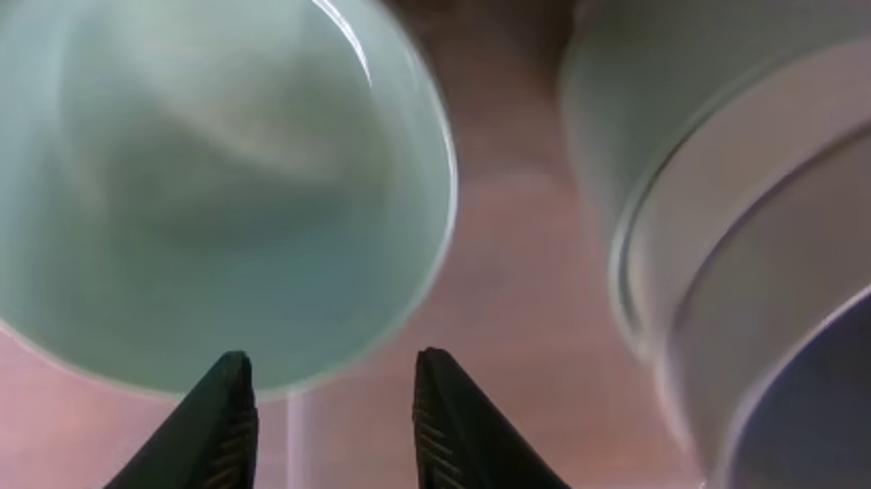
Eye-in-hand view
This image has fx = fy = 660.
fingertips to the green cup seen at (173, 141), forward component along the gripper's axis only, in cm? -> 10.7cm
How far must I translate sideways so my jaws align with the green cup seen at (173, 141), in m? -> Left 0.049m
